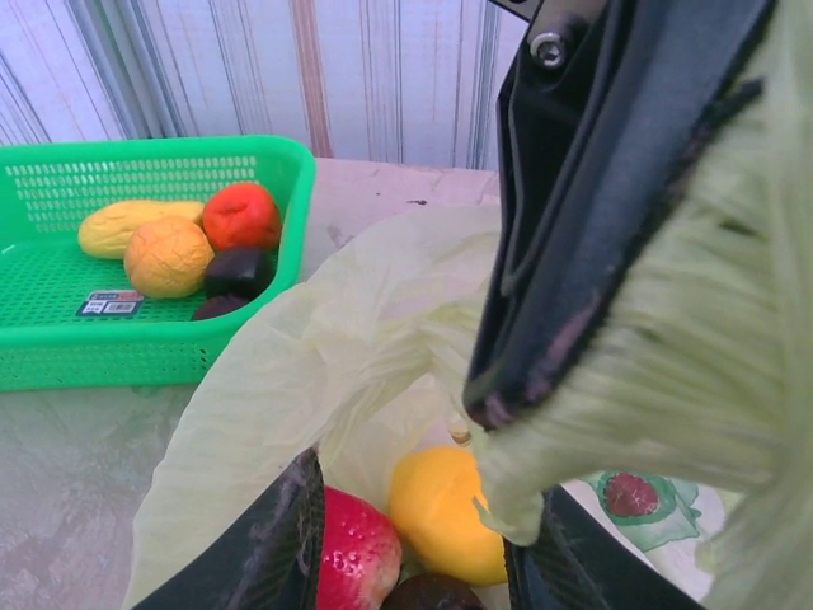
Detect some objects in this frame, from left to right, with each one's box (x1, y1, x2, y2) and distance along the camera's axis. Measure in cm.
- green plastic basket: [0, 136, 316, 391], 49.8 cm
- yellow mango: [79, 200, 205, 259], 46.7 cm
- yellow fruit: [124, 216, 215, 299], 41.6 cm
- dark purple eggplant: [192, 295, 250, 320], 37.8 cm
- dark purple eggplant: [205, 247, 276, 300], 40.3 cm
- red apple: [316, 487, 401, 610], 24.0 cm
- yellow fruit: [389, 446, 507, 587], 25.8 cm

